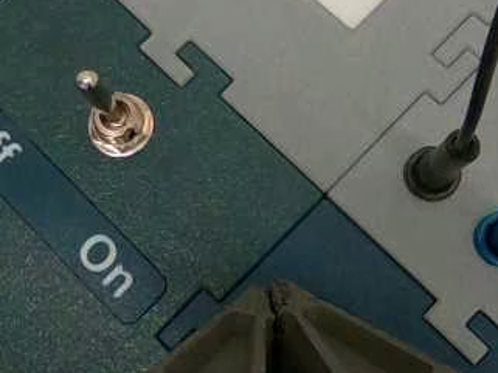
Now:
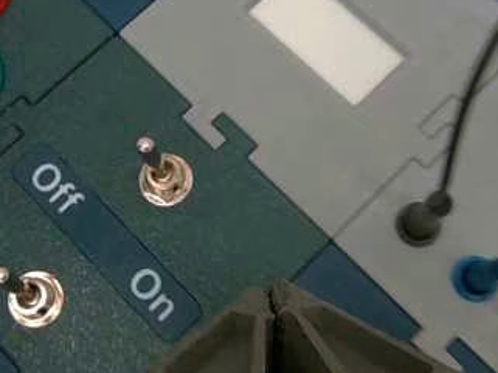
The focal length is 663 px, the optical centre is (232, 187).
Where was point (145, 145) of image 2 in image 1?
[86, 80]
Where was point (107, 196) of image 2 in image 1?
[50, 147]
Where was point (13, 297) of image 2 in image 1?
out of view
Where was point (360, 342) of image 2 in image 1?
on the gripper
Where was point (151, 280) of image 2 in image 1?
[104, 248]
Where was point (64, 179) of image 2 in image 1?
out of view
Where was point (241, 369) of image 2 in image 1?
on the gripper
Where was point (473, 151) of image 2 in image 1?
out of view
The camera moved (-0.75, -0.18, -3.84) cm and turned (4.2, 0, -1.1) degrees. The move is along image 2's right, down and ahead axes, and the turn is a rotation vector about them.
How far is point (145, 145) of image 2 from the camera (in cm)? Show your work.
In image 1: (86, 80)
Lens distortion: small
Corrected for the turn = (86, 80) rotated by (-4.2, 0, 1.1) degrees = (89, 127)
Parallax in x = 89 - 145 = -56 px
Pixels from centre = 89 - 232 = -143 px
Depth = (focal length · move right - pixels from centre · move ahead) / parallax = (663 · (-0.75) - (-143) · (-3.84)) / (-56) = (-497.25 - 549.12) / (-56) = -1046.37 / (-56) = 18.7 cm
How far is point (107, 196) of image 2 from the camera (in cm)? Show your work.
In image 1: (50, 147)
Lens distortion: small
Corrected for the turn = (50, 147) rotated by (-4.2, 0, 1.1) degrees = (51, 192)
Parallax in x = 51 - 107 = -56 px
Pixels from centre = 51 - 232 = -181 px
Depth = (focal length · move right - pixels from centre · move ahead) / parallax = (663 · (-0.75) - (-181) · (-3.84)) / (-56) = (-497.25 - 695.04) / (-56) = -1192.29 / (-56) = 21.3 cm
